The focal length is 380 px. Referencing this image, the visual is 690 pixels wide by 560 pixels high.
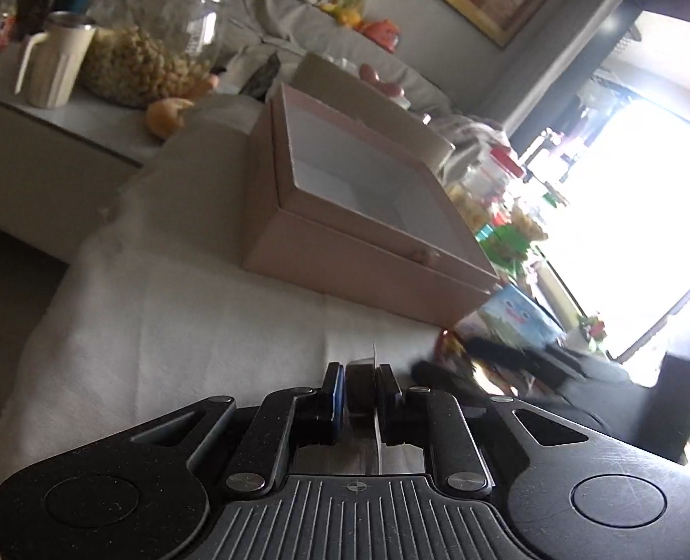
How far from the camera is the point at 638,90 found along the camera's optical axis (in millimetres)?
2364

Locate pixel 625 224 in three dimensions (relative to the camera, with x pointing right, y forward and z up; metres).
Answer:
(2.321, 2.457, 0.468)

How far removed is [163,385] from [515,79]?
2.396 meters

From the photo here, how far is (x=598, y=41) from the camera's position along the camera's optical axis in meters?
1.569

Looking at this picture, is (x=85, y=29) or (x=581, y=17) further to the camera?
(x=581, y=17)

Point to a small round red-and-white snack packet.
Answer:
(374, 393)

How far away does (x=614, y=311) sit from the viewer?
2425mm

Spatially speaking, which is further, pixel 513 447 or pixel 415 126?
pixel 415 126

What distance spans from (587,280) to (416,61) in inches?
87.60

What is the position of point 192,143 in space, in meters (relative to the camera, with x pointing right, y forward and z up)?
(-0.128, 0.281, 0.114)

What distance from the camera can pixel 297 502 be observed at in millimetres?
55

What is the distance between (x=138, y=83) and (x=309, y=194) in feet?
1.585

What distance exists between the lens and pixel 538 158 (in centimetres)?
322.6

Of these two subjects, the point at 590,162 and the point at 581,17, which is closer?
the point at 581,17

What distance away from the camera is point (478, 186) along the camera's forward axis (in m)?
0.502

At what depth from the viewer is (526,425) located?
8.1 centimetres

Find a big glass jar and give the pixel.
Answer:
(153, 47)

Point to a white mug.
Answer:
[53, 62]

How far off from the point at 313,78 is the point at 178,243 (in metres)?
0.296

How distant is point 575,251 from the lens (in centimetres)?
287.4
